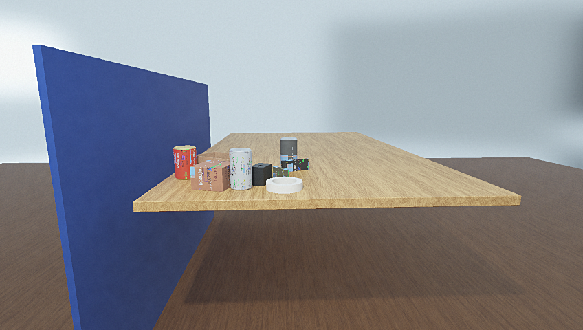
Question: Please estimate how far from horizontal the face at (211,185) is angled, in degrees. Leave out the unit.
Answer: 90

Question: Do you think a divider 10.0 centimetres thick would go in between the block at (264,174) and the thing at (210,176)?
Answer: no

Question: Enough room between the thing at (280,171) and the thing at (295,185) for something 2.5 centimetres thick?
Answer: yes

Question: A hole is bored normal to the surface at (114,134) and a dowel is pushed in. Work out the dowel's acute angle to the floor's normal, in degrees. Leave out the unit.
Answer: 90

